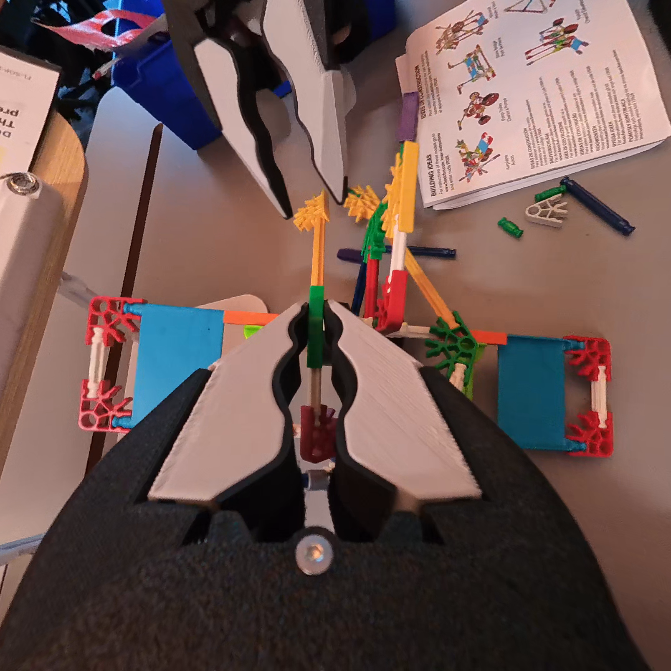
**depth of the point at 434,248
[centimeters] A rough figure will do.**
Roughly 25 centimeters from the viewpoint.

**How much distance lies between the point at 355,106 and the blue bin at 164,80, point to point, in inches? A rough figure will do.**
About 8 inches apart.

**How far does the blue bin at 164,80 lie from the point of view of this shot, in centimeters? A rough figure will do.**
The camera is 33 centimeters from the blue bin at 164,80.

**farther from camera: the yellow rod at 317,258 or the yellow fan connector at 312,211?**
The yellow fan connector, I'd say.

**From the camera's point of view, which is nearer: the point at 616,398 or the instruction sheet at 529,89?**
The point at 616,398 is the nearer one.

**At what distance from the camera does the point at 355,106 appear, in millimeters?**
Estimated at 335 millimeters.

